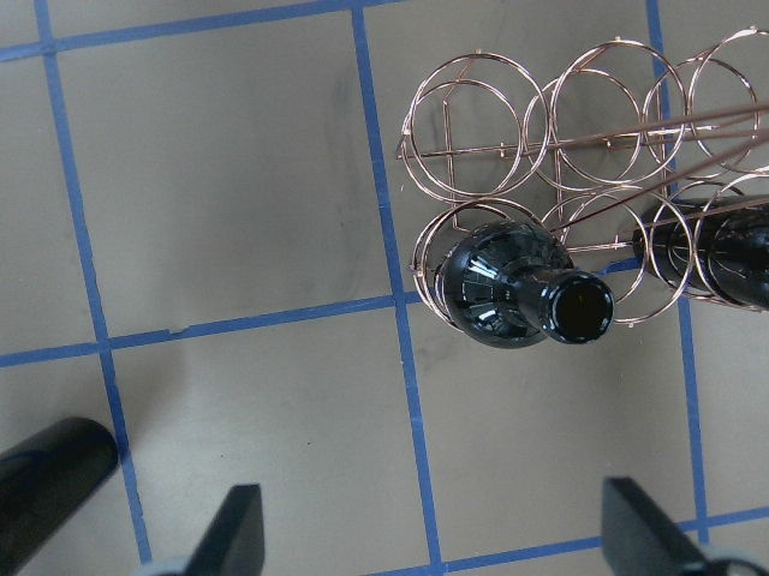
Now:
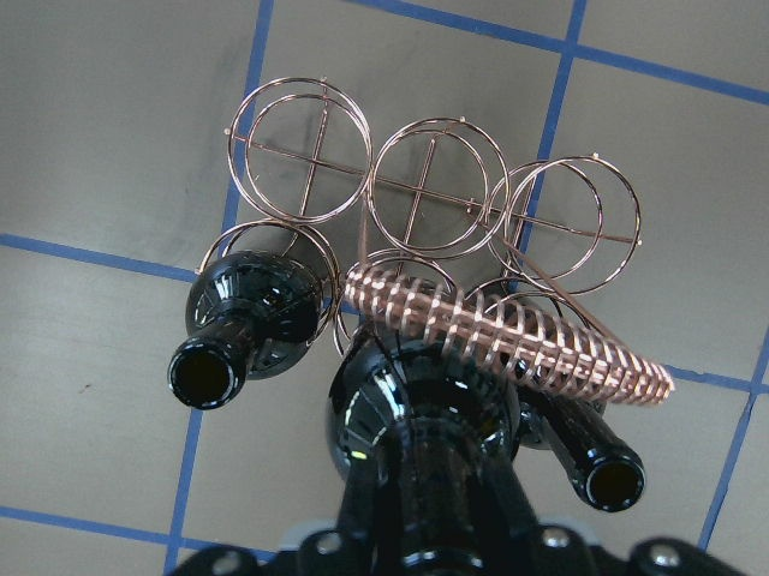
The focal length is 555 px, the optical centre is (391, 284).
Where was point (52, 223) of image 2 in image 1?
[229, 300]
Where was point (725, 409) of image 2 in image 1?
out of view
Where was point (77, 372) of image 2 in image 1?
[295, 434]
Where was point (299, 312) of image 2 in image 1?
[560, 262]
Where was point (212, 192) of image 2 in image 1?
[365, 217]
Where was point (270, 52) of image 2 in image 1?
[377, 68]
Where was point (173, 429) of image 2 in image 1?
[401, 457]
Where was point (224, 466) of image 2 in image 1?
[460, 476]
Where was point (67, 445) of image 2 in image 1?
[307, 509]
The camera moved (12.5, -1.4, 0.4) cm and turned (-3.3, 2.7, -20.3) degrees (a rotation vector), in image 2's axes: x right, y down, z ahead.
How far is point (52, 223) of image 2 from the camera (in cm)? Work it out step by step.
Match in image 1: (229, 300)
Lens distortion: small
Corrected for the turn = (229, 300) rotated by (3.3, -2.7, 20.3) degrees = (210, 206)
Parallax in x = 210 - 52 = 158 px
Pixels from centre = 210 - 391 = -181 px
Depth = (focal length · move right - pixels from centre · move ahead) / parallax = (555 · 12.5 - (-181) · 0.4) / 158 = (6937.5 - (-72.4)) / 158 = 7009.9 / 158 = 44.4 cm
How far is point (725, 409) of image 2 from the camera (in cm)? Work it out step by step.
Match in image 1: out of view, so can't triangulate
Depth ≈ 49.1 cm
